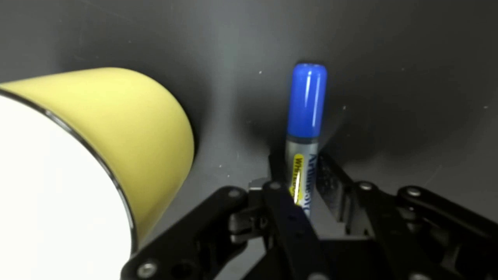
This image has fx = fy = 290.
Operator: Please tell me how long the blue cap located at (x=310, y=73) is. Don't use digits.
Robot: Four centimetres.
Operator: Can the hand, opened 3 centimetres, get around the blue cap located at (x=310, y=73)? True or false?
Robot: True.
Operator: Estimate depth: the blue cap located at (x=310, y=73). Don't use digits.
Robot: Fourteen centimetres.
